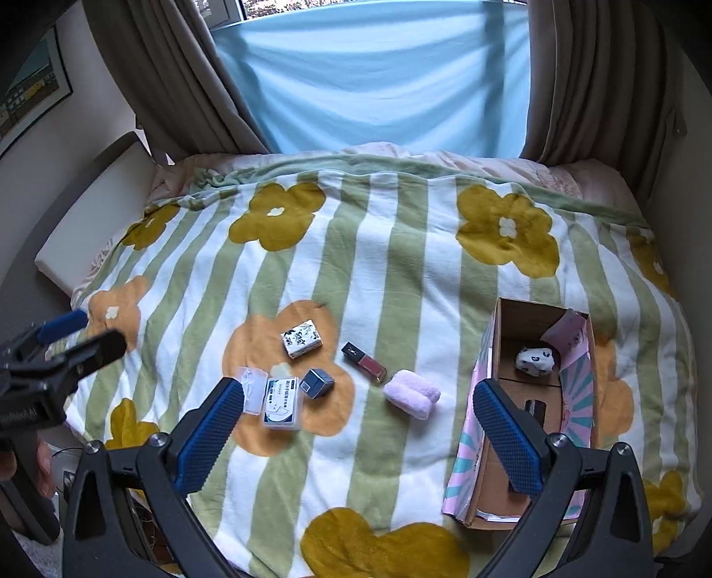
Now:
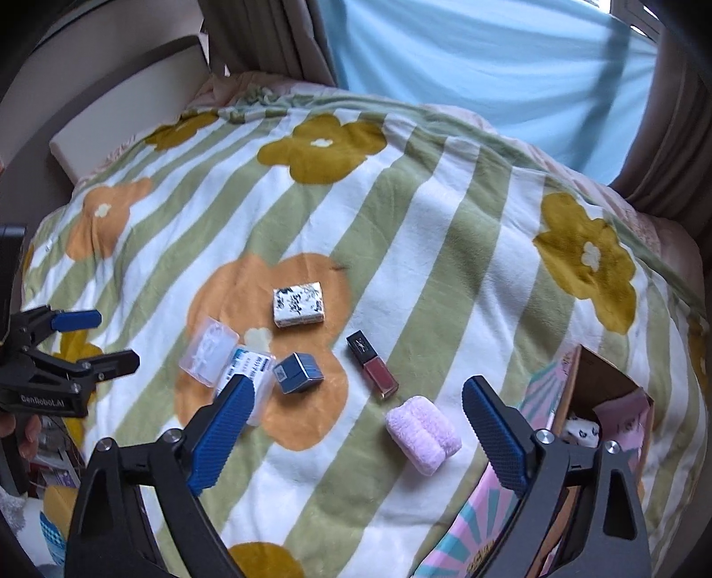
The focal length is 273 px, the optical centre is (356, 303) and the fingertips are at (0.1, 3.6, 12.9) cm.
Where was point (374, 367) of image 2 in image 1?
[366, 362]
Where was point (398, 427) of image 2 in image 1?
[392, 393]
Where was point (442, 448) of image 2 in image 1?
[426, 397]
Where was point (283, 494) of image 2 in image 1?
[333, 470]
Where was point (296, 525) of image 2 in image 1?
[350, 489]
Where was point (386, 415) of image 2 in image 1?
[383, 390]
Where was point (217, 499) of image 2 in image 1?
[287, 491]
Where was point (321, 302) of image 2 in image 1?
[316, 332]
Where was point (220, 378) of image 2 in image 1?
[263, 406]
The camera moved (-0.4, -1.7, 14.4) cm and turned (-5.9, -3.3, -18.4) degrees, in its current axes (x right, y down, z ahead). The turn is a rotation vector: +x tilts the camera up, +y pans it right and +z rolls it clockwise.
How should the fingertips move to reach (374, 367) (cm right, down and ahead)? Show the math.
In image 1: (366, 362)
Lens distortion: small
Without the rotation = (366, 362) rotated by (5.9, 3.3, 18.4) degrees = (367, 336)
Parallax in y = 336 - 367 = -31 px
Pixels from centre = 336 - 303 = 33 px
Depth = (focal length * move down - pixels from centre * move ahead) / parallax = (273 * (-1.7) - 33 * 14.4) / (-31) = (-464.1 - 475.2) / (-31) = -939.3 / (-31) = 30.3 cm
Right of the camera ≈ 2.1 cm
Down from the camera ≈ 7.3 cm
Offset = (right, down, depth) - fingertips = (2.1, 7.3, 30.3) - (0.1, 3.6, 12.9) = (2.0, 3.7, 17.4) cm
Between the fingers? no
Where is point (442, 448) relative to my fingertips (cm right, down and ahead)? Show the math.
In image 1: (426, 397)
Lens distortion: too large to triangulate
Depth by eye ≈ 23.0 cm
Right of the camera ≈ 8.5 cm
Down from the camera ≈ 14.2 cm
Offset = (right, down, depth) - fingertips = (8.5, 14.2, 23.0) - (0.1, 3.6, 12.9) = (8.4, 10.6, 10.1) cm
Between the fingers? no
